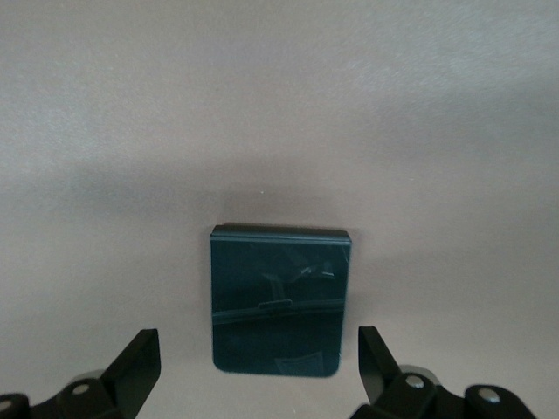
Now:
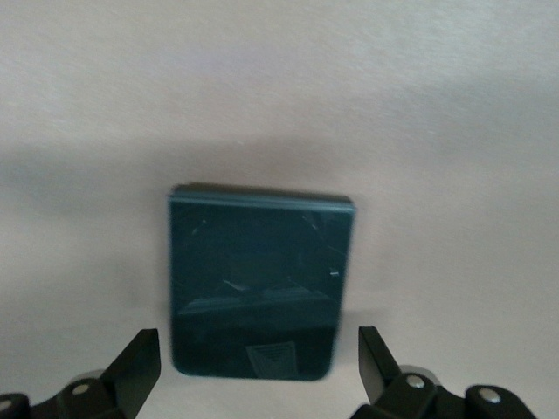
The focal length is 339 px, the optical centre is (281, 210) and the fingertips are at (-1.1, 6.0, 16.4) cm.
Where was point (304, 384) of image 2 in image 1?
[319, 379]
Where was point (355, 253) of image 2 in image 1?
[355, 264]
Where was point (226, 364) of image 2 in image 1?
[256, 363]
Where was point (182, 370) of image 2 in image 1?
[219, 367]
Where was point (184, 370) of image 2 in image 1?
[222, 367]
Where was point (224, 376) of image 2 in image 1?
[254, 373]
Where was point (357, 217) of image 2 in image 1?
[354, 247]
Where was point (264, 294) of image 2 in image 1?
[284, 308]
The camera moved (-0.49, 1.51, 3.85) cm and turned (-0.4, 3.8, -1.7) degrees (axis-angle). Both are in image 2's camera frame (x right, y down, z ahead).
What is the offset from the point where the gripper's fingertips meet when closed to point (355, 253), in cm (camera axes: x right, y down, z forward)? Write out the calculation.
Match in image 1: (355, 264)
Lens distortion: small
Without the rotation = (355, 264) rotated by (0.4, -3.8, 1.7) degrees = (330, 263)
Disparity in x = 330 - 355 = -25 px
Pixels from centre = 330 - 281 = 49 px
Depth = (focal length * move right - pixels from centre * move ahead) / disparity = (339 * (-0.49) - 49 * 3.85) / (-25) = (-166.11 - 188.65) / (-25) = -354.76 / (-25) = 14.2 cm
Right of the camera = (x - centre x) * depth / focal length = (355 - 281) * 14.2 / 339 = 3.1 cm
Down from the camera = (y - centre y) * depth / focal length = (253 - 210) * 14.2 / 339 = 1.8 cm
Offset = (right, down, depth) - fingertips = (3.1, 1.8, 14.2) - (-1.1, 6.0, 16.4) = (4.2, -4.2, -2.2) cm
If I closed now, would that point be between the fingertips? no
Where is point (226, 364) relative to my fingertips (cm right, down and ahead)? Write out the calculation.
Match in image 1: (256, 363)
Lens distortion: small
Without the rotation = (256, 363) rotated by (0.4, -3.8, 1.7) degrees = (229, 360)
Disparity in y = 360 - 364 = -4 px, too small to triangulate
Depth: about 14.5 cm
Right of the camera = (x - centre x) * depth / focal length = (226 - 281) * 14.5 / 339 = -2.4 cm
Down from the camera = (y - centre y) * depth / focal length = (364 - 210) * 14.5 / 339 = 6.6 cm
Offset = (right, down, depth) - fingertips = (-2.4, 6.6, 14.5) - (-1.1, 6.0, 16.4) = (-1.3, 0.6, -1.9) cm
If I closed now, would that point be between the fingertips? yes
